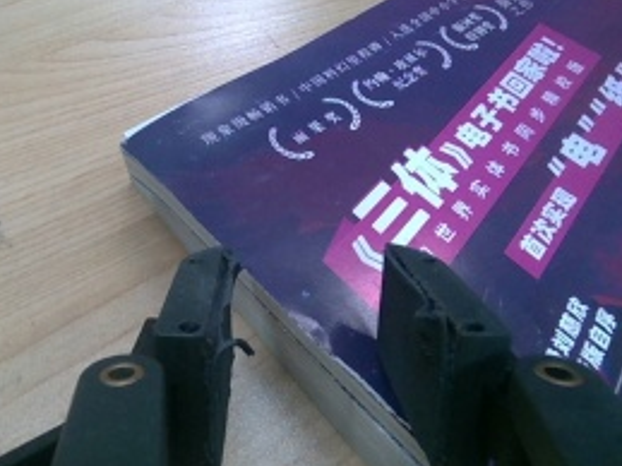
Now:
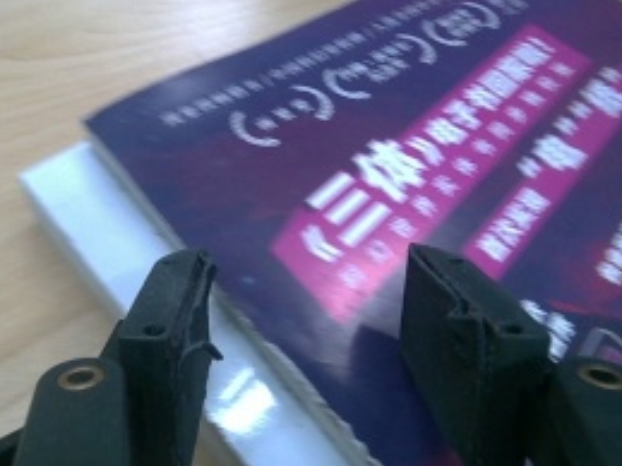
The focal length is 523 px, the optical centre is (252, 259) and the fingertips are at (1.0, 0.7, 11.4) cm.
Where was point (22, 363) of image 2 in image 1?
[126, 304]
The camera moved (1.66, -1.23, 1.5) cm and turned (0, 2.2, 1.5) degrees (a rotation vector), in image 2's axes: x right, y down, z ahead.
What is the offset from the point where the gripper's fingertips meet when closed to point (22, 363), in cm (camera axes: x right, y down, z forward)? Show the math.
Match in image 1: (126, 304)
Lens distortion: small
Corrected for the turn = (126, 304) rotated by (0, -2.2, -1.5) degrees = (106, 308)
Parallax in x = 106 - 22 = 84 px
Pixels from centre = 106 - 252 = -146 px
Depth = (focal length * move right - pixels from centre * move ahead) / parallax = (523 * 1.66 - (-146) * 1.5) / 84 = (868.18 - (-219)) / 84 = 1087.18 / 84 = 12.9 cm
Right of the camera = (x - centre x) * depth / focal length = (22 - 252) * 12.9 / 523 = -5.7 cm
Down from the camera = (y - centre y) * depth / focal length = (363 - 259) * 12.9 / 523 = 2.6 cm
From the fingertips = (right, down, depth) - fingertips = (-5.7, 2.6, 12.9) - (1.0, 0.7, 11.4) = (-6.7, 1.9, 1.5) cm
Would closing now pinch that exact spot? no
